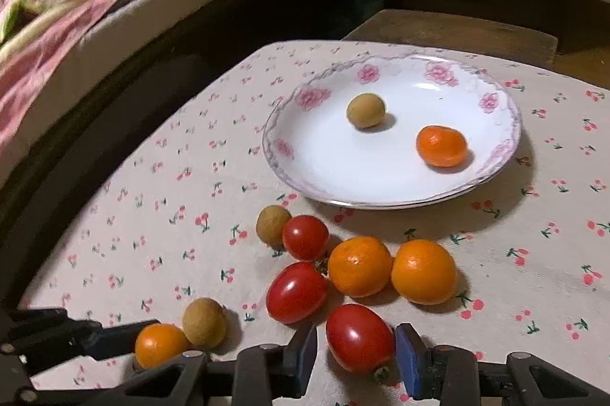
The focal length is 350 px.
If the wooden stool at pixel column 451, row 32 and the red tomato at pixel column 360, row 337 were towed in a line straight toward the camera, would the red tomato at pixel column 360, row 337 be in front?
A: yes
B: no
A
Sweeping a ruler's edge top-to-bottom across the picture, which object does it meet first, the wooden stool at pixel column 451, row 32 or the red tomato at pixel column 360, row 337?
A: the wooden stool
B: the red tomato
A
With equal real widths, which would appear wider in the image: the wooden stool at pixel column 451, row 32 or the red tomato at pixel column 360, row 337?
A: the wooden stool
B: the red tomato
B
